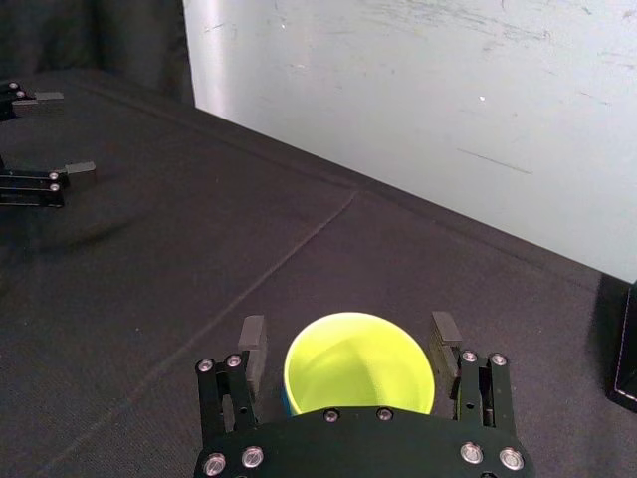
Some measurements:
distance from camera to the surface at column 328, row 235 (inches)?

15.1 in from the camera.

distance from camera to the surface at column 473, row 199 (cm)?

Around 68.7 cm.

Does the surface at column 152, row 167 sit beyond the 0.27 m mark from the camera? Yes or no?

Yes

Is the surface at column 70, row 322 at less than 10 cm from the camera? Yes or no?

No

